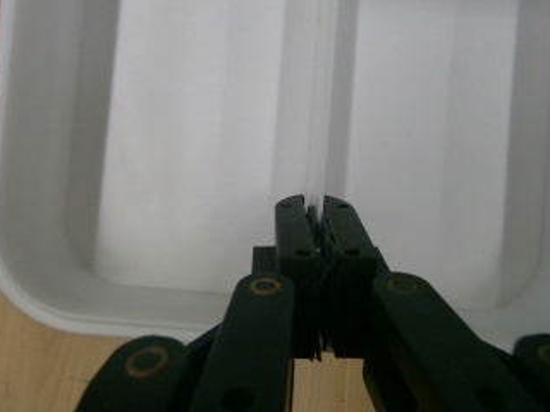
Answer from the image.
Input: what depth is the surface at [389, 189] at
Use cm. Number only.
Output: 17.5
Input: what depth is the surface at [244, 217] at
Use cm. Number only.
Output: 17.2
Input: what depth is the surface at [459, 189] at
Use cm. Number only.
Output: 17.5
